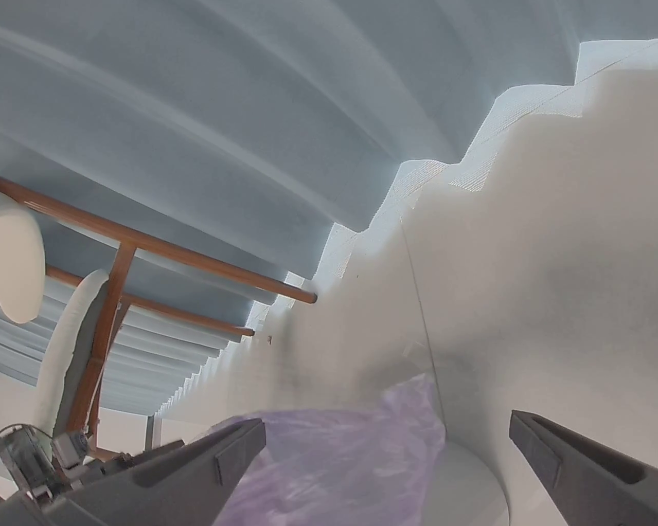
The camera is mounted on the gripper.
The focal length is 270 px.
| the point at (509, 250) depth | 29.0 centimeters |
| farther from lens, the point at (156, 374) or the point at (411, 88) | The point at (156, 374) |
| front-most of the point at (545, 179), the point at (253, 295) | The point at (545, 179) |
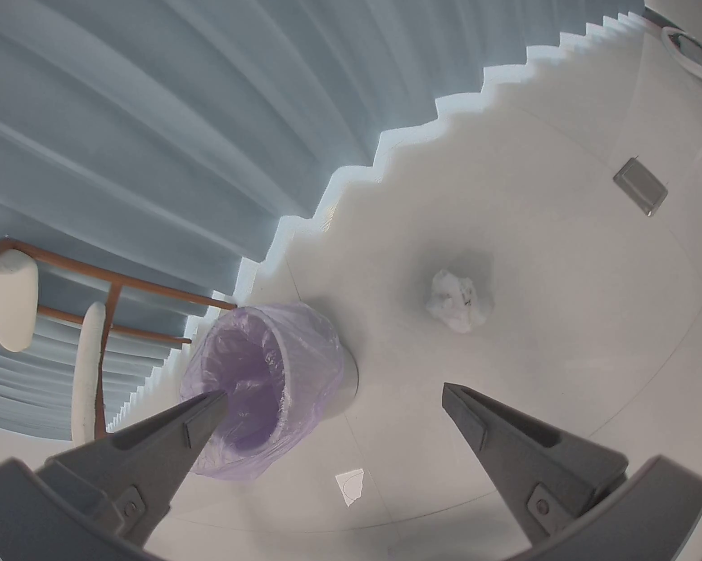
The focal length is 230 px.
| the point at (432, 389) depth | 40.4 centimeters |
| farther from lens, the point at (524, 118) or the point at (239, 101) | The point at (524, 118) |
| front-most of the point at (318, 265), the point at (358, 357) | The point at (358, 357) |
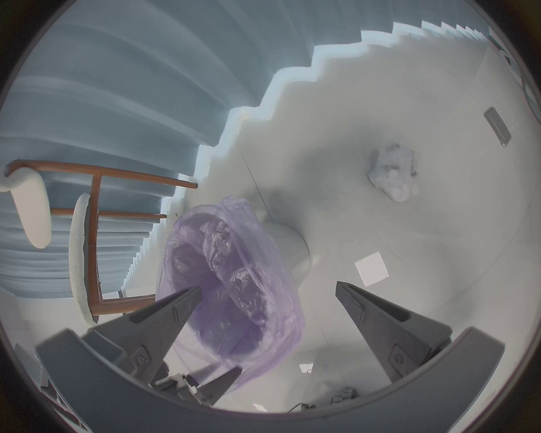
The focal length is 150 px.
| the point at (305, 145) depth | 37.4 centimeters |
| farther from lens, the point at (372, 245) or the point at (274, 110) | The point at (274, 110) |
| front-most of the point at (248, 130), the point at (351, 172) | The point at (351, 172) |
